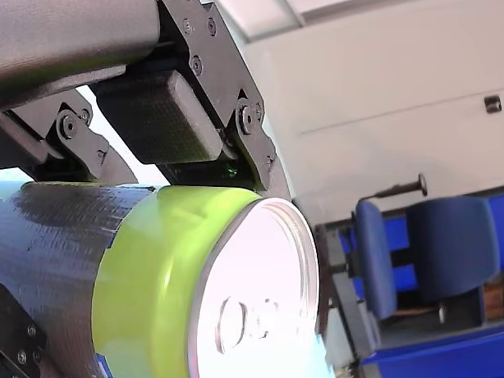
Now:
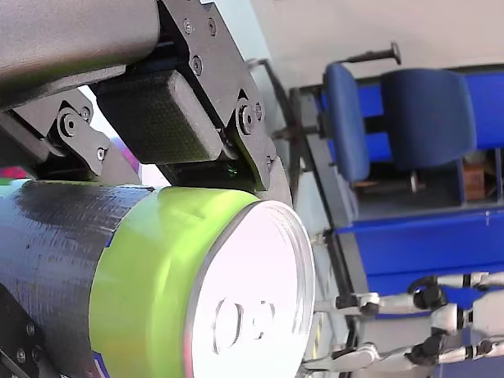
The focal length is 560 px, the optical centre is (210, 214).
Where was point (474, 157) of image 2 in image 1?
[496, 277]
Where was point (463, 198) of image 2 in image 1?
[483, 318]
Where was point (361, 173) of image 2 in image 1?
[390, 309]
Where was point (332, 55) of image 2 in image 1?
[358, 190]
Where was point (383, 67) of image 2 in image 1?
[410, 199]
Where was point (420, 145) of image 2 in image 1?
[446, 275]
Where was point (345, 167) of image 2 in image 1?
[375, 306]
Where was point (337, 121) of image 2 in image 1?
[368, 261]
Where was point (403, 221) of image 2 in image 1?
[426, 348]
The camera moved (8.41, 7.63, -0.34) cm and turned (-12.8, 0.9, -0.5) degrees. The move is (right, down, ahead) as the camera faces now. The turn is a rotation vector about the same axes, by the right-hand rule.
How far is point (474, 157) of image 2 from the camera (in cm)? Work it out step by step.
Match in image 1: (496, 277)
Lens distortion: too large to triangulate
Depth by eye ≈ 277.2 cm
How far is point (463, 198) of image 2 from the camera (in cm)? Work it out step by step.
Match in image 1: (483, 318)
Lens distortion: too large to triangulate
Depth by eye ≈ 285.8 cm
